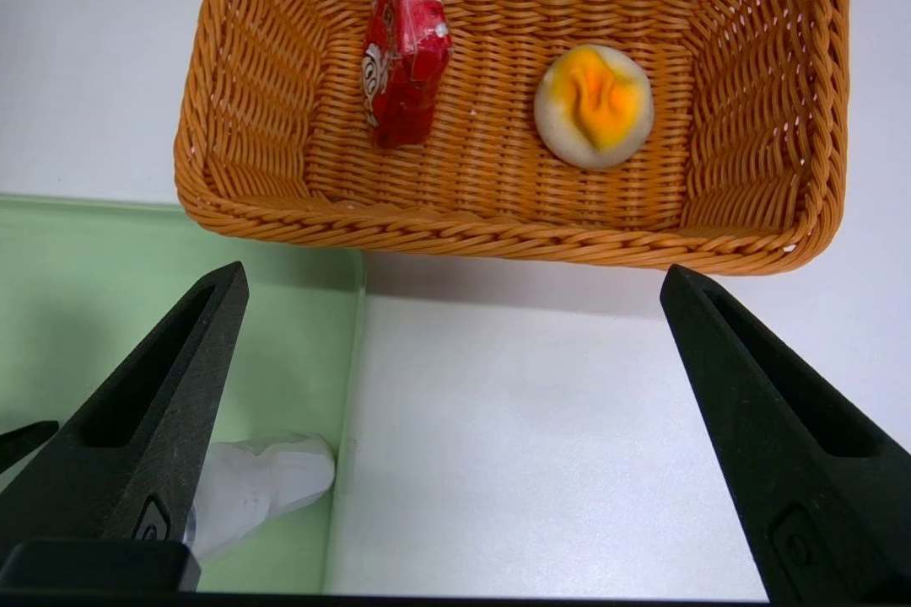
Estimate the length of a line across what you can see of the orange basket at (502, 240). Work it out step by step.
Real size ≈ 29.6 cm
Edge pixels: (175, 138), (848, 138)
Apparent size = 848 - 175 = 673 px
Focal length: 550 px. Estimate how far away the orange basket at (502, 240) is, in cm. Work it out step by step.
Distance = focal length * real size / apparent size = 550 * 29.6 / 673 = 24.2 cm
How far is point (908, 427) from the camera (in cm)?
28.2
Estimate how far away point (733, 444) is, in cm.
9.1
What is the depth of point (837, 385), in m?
0.290
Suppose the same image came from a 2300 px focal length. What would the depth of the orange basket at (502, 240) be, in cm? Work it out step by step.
Distance = focal length * real size / apparent size = 2300 * 29.6 / 673 = 101.2 cm
